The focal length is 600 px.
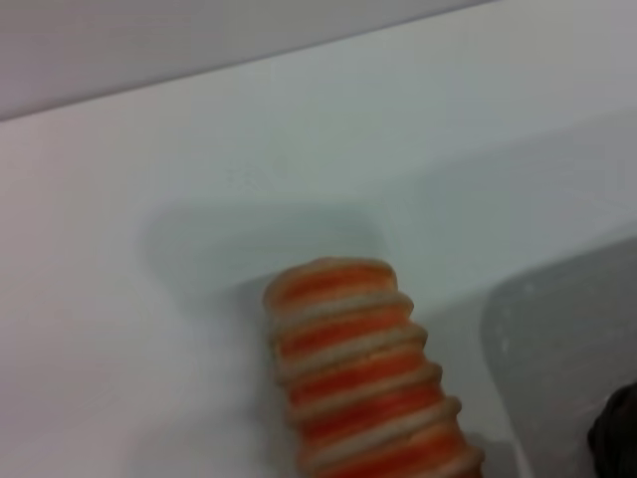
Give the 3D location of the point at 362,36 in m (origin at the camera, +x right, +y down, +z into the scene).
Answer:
(0.027, -0.111, 0.329)

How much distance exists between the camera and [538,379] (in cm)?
25.6

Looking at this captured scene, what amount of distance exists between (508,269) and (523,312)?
21 millimetres

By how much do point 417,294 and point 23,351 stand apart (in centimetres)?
16.7

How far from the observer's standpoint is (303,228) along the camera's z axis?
27.9 centimetres

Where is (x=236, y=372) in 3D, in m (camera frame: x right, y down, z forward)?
(-0.031, 0.054, 0.251)

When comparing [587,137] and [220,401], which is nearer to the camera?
[220,401]

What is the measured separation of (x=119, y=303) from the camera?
260mm

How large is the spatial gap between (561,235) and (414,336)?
0.380 ft

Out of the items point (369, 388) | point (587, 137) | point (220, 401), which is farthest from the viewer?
point (587, 137)

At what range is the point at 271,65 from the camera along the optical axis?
31.6 centimetres

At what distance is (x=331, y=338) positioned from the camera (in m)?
0.205

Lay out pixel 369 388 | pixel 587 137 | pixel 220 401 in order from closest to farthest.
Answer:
pixel 369 388 → pixel 220 401 → pixel 587 137

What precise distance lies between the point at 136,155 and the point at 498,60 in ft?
0.643

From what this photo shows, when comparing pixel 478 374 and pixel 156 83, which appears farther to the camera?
pixel 156 83

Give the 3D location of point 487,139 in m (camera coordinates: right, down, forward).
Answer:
(0.088, -0.051, 0.305)

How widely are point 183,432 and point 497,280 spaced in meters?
0.150

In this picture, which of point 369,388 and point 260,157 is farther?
point 260,157

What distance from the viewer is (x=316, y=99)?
30.9 cm

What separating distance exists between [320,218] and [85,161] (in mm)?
114

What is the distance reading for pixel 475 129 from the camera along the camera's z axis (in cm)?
30.7

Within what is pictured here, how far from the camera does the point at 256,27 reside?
0.304 m

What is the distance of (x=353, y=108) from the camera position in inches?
12.14
